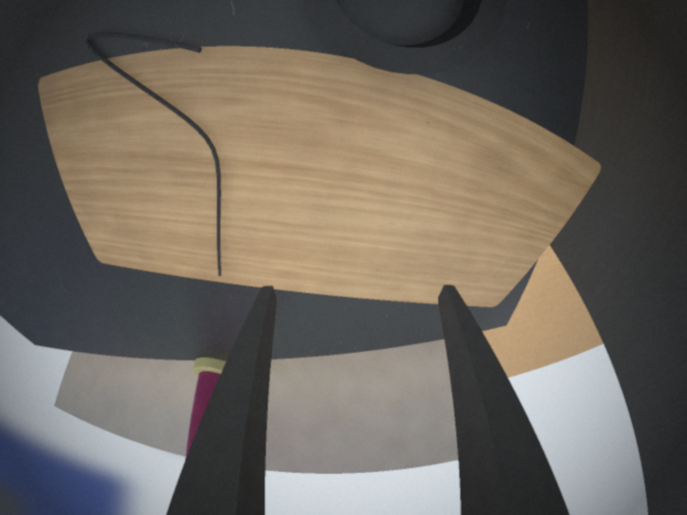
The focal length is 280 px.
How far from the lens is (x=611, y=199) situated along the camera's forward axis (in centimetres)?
26.5

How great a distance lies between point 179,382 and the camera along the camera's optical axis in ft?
1.95

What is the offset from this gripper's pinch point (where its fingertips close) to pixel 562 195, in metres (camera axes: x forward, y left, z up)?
(0.076, -0.195, 0.073)

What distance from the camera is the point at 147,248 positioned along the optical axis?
23.4 cm

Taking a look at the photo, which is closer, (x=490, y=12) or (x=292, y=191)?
(x=490, y=12)

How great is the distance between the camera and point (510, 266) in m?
0.27

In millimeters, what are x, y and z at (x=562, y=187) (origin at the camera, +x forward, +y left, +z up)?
(193, -197, 63)

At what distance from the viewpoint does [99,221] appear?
0.20 m

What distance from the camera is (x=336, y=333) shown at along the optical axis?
13.87 inches

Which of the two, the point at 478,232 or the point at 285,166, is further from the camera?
the point at 478,232

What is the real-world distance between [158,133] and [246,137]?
0.07 metres

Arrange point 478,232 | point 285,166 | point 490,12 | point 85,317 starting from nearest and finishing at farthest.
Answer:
point 490,12
point 285,166
point 478,232
point 85,317

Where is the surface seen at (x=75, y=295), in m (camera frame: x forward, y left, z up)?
(0.297, 0.422, -0.059)

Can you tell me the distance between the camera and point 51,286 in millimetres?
283

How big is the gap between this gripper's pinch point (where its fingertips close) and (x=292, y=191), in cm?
10.9

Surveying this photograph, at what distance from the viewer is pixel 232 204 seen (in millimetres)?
205

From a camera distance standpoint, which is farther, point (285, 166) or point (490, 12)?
point (285, 166)

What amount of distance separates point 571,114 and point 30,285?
78.8 centimetres

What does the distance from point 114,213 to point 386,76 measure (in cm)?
25.5

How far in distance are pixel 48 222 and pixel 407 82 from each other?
0.39 metres

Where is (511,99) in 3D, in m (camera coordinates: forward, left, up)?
(0.145, -0.114, 0.107)

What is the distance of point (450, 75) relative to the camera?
0.454 ft

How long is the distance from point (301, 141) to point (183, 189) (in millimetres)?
102

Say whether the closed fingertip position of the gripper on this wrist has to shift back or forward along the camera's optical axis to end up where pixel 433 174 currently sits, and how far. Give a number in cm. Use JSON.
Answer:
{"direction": "forward", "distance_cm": 6.8}

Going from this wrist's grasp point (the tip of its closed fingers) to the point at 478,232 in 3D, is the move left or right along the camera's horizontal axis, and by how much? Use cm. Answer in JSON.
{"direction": "right", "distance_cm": 11.4}

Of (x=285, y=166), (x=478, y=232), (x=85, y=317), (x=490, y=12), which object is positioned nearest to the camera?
(x=490, y=12)

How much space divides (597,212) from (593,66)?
22.0 cm
